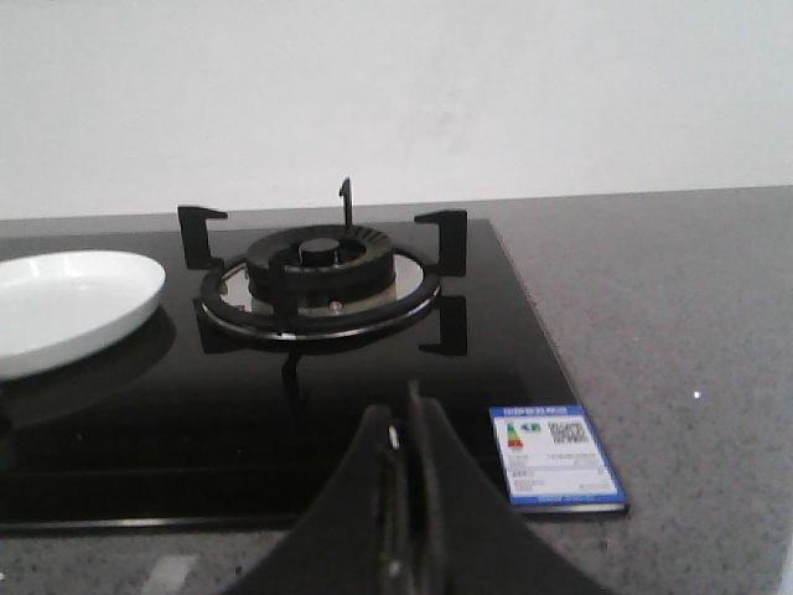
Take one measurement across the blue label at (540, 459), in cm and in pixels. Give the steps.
Real span ≈ 4.7 cm
Edges: (501, 461), (609, 458)
Span in pixels = √((609 - 501)² + (461 - 458)²) = 108 px
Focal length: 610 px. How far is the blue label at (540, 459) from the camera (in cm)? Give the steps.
Distance = focal length × real span / span in pixels = 610 × 4.7 / 108 = 26.5 cm
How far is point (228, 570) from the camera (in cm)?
22.8
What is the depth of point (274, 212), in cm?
70.8
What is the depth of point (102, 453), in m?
0.290
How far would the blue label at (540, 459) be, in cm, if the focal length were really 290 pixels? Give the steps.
Distance = focal length × real span / span in pixels = 290 × 4.7 / 108 = 12.6 cm
